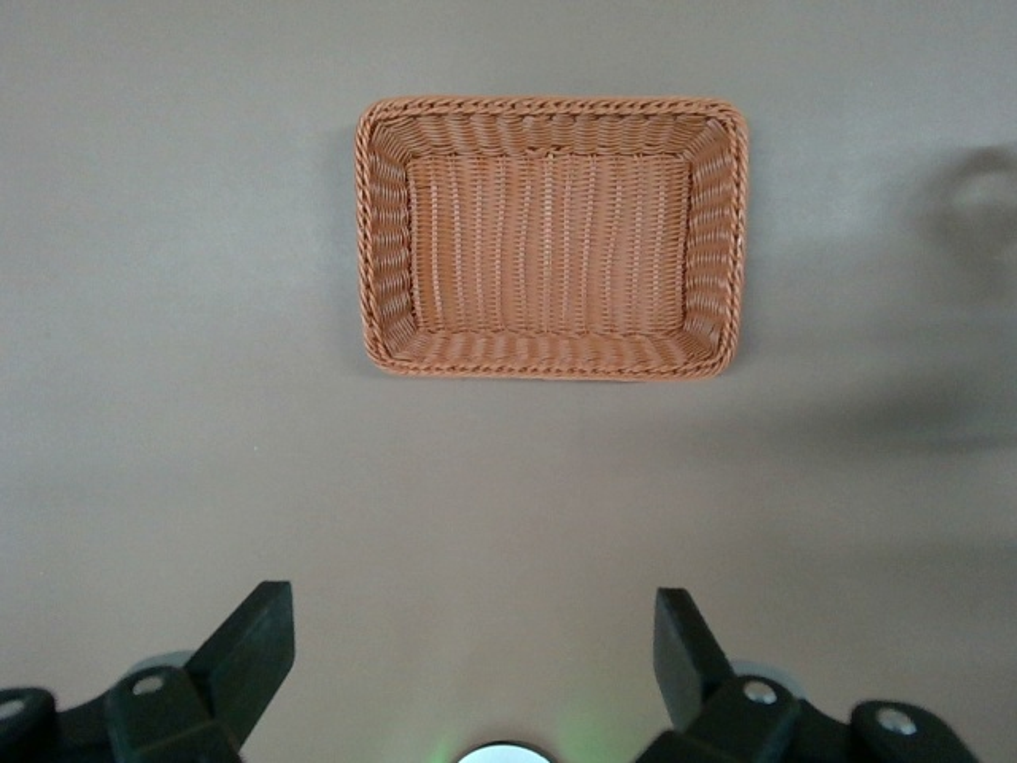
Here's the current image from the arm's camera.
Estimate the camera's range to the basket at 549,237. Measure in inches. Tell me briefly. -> From the viewpoint of this photo, the basket at 549,237 is 23.8 in away.
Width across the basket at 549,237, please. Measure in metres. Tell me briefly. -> The basket at 549,237 has a width of 0.340 m.
